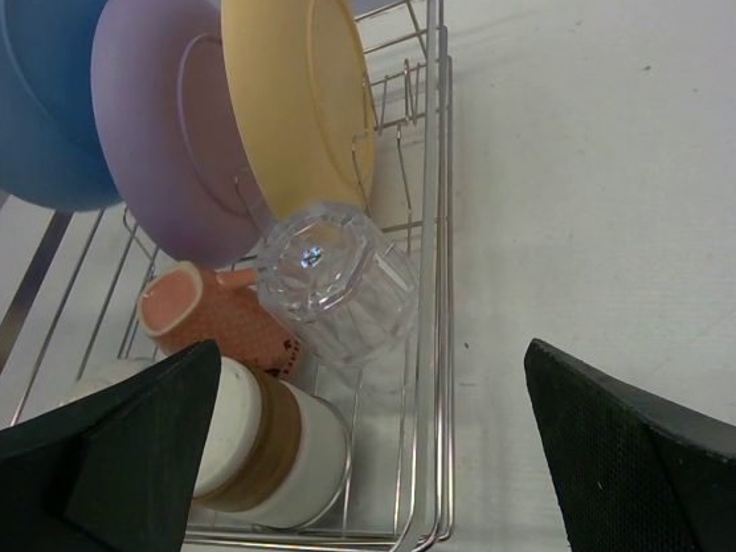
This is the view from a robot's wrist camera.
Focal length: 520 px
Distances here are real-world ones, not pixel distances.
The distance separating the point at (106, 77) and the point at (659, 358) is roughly 0.328 m.
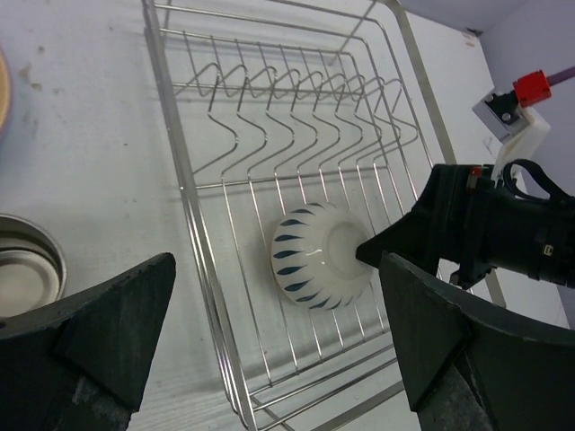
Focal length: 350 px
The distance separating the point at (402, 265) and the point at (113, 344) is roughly 0.096 m.
